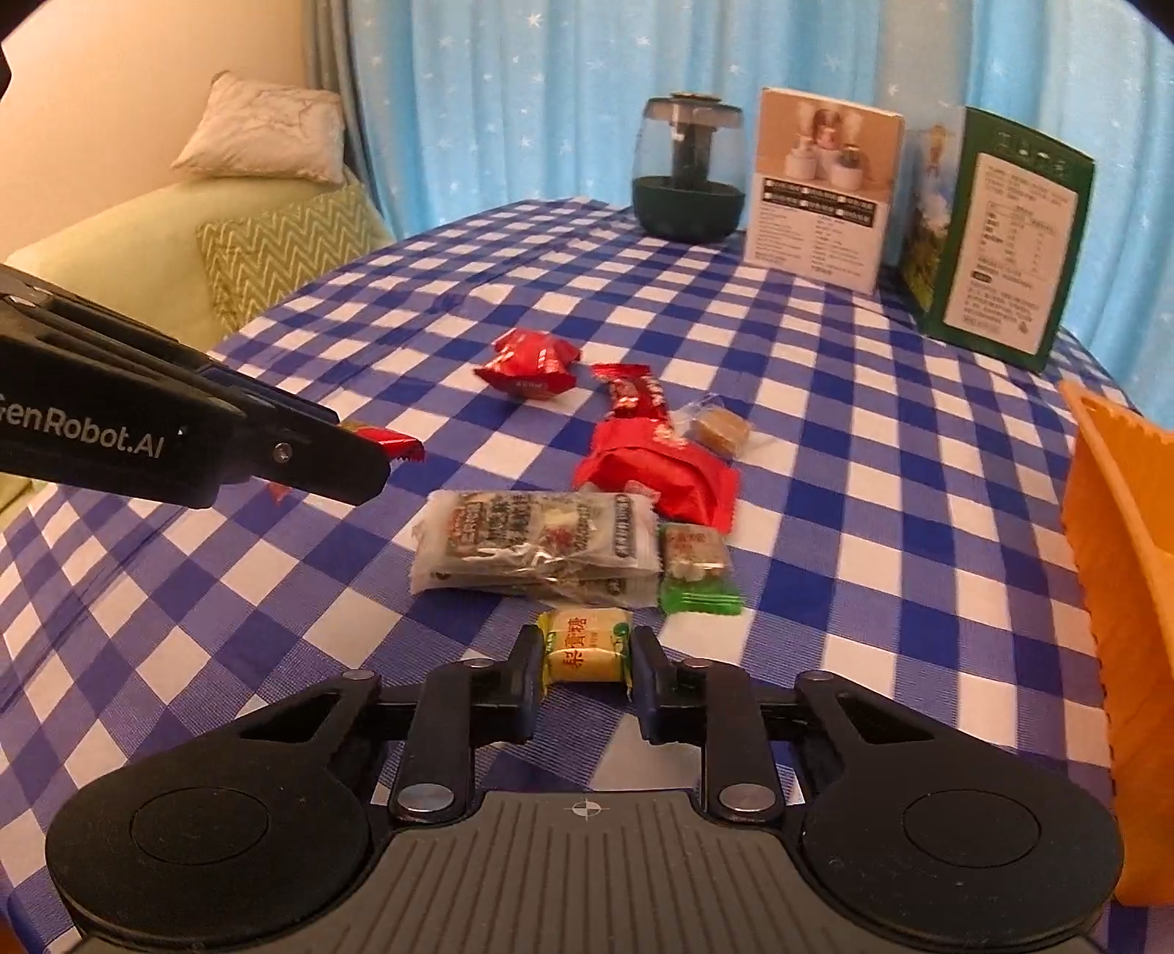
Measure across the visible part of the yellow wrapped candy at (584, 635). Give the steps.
True span: about 2.1 cm
Opposite edges: (583, 607), (588, 682)
Apparent span = sqrt((588 - 583)^2 + (682 - 607)^2) = 75 px
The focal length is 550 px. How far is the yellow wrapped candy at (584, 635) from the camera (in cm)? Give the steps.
Distance from the camera = focal length * true span / apparent span = 550 * 2.1 / 75 = 15.4 cm
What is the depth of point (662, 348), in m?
0.322
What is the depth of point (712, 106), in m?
0.433
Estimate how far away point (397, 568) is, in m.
0.197
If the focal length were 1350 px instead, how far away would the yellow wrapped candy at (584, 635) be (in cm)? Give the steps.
Distance from the camera = focal length * true span / apparent span = 1350 * 2.1 / 75 = 37.8 cm
